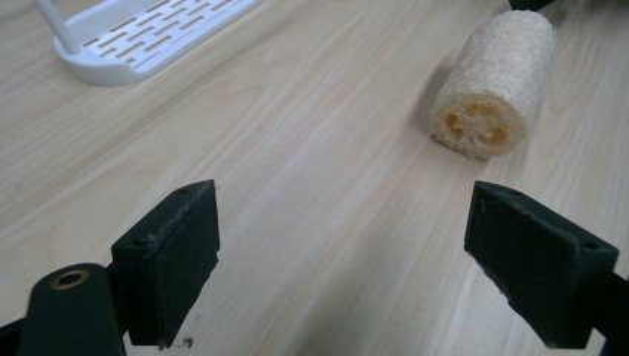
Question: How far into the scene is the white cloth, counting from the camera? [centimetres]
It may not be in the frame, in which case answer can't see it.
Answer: can't see it

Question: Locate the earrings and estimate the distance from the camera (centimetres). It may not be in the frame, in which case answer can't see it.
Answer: can't see it

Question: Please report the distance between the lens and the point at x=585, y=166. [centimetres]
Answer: 18.8

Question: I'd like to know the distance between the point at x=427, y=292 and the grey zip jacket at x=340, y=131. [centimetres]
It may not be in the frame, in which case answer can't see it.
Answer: can't see it

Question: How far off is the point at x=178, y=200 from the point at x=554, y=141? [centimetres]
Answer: 21.7

